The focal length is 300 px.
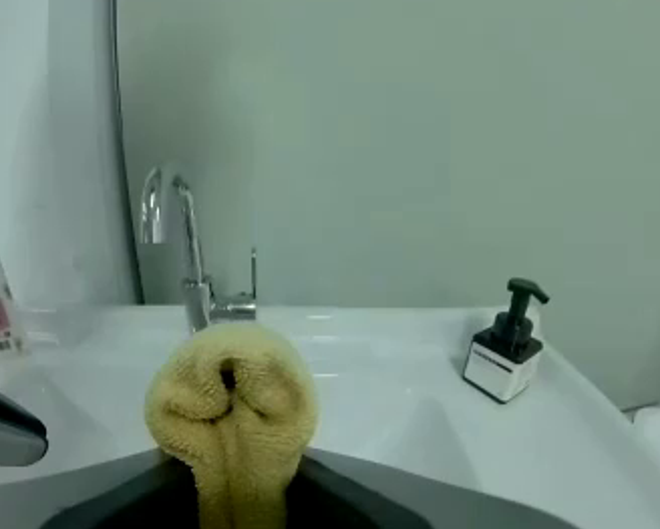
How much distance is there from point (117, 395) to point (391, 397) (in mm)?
384

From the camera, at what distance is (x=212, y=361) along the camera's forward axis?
2.90 inches

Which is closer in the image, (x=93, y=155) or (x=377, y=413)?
(x=377, y=413)

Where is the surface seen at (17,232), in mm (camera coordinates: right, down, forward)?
(-575, -84, 384)

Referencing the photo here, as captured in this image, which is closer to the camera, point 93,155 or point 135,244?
point 93,155

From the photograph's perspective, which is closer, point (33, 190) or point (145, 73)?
point (33, 190)

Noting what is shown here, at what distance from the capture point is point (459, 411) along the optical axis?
1.102ft

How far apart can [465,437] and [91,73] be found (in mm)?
865

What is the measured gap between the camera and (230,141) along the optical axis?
0.542 metres

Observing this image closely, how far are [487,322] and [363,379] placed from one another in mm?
237

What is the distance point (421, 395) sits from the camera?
1.207ft

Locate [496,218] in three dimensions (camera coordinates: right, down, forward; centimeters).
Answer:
(32.3, -9.3, 59.3)

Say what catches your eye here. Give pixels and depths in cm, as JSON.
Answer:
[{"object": "cloth", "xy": [232, 457], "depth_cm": 7.3}]

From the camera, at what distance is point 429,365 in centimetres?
43.3

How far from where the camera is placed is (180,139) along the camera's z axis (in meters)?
0.535

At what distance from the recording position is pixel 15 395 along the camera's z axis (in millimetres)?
269

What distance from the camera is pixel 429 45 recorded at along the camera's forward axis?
524mm

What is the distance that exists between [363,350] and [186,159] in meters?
0.479
